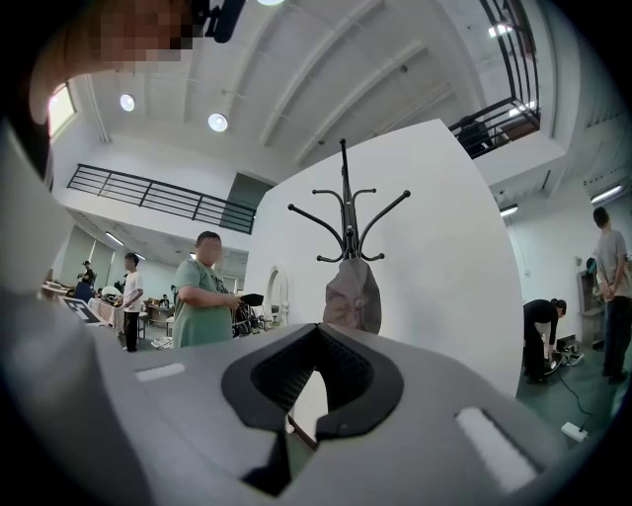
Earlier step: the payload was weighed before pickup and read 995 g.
### What depth would a depth sensor at the camera report for the spot at pixel 382,119 in feet? No need to be exact. Leave out the unit.
12

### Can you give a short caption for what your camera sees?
Coat rack in a busy white hall

### i need the depth for the spot at pixel 264,244
(Unit: feet) No need to be exact. Leave out the unit.
8

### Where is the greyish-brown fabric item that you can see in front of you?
It is hanging on the dark coat rack, below its upper hooks.

### How far from the spot at pixel 382,119 is the point @ 353,296 in feet? No need to be exact. Leave out the unit.
19

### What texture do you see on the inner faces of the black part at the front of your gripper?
The inner faces are covered in fine ridges.

### Give an estimate of the distance between the spot at pixel 324,138 and the stand @ 349,212. (Unit: feet) No need to be exact. Leave out the unit.
18

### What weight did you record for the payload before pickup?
995 g

